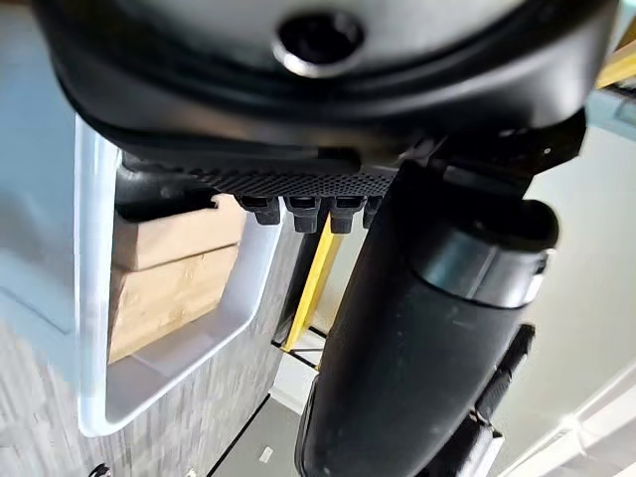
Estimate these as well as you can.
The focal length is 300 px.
What depth would a depth sensor at the camera report for the point at 189,279? Roughly is fine. Spell it out.
sixty centimetres
Is the point at 205,168 nearer to the camera than the point at 198,333, or the other way round?
the point at 205,168
How far from the point at 189,279 is the point at 181,240? Roughly is fine. Spell it out.
eleven centimetres
What distance separates the point at 349,388 from the camera? Roughly is fine. Spell it out.
seven centimetres
distance camera the point at 459,389
Roughly is fine. Spell it out.
six centimetres
